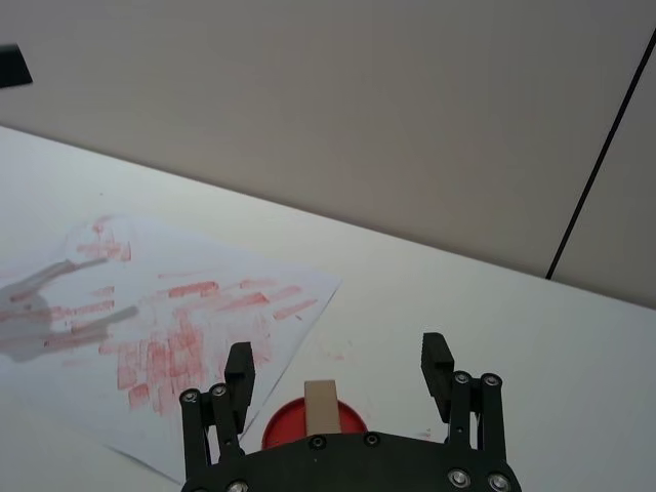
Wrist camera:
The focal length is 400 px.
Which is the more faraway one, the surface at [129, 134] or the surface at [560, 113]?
the surface at [129, 134]

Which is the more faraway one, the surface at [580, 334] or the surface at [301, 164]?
the surface at [301, 164]

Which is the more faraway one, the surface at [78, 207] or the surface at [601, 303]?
the surface at [78, 207]

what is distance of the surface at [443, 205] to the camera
approximately 16.9 inches

